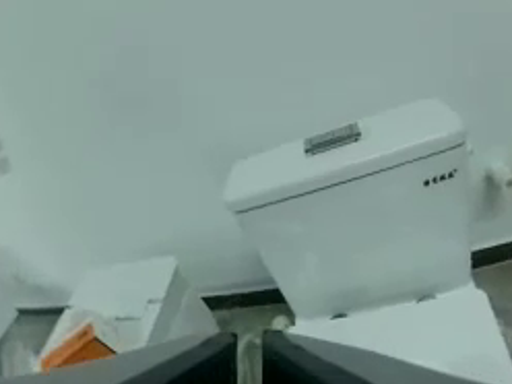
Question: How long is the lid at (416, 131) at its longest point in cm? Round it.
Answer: It's 36 cm long.

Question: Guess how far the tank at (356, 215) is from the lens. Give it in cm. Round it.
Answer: Depth: 45 cm.

